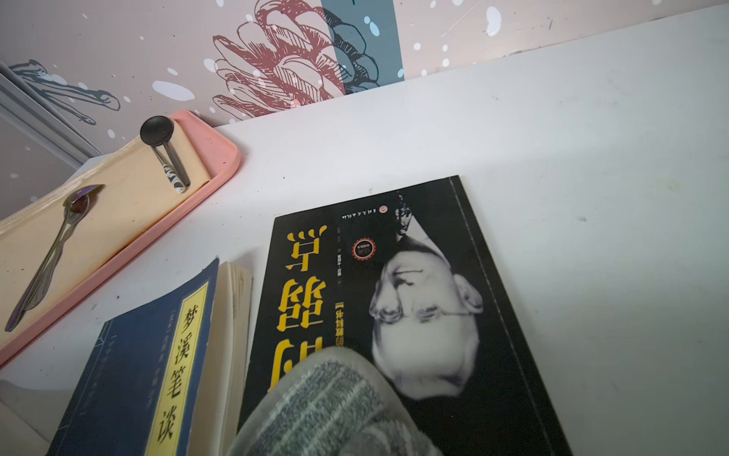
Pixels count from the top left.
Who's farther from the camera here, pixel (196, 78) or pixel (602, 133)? Pixel (196, 78)
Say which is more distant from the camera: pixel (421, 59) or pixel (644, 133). Pixel (421, 59)
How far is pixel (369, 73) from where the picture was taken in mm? 356 millimeters
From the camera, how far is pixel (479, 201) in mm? 190 millimeters
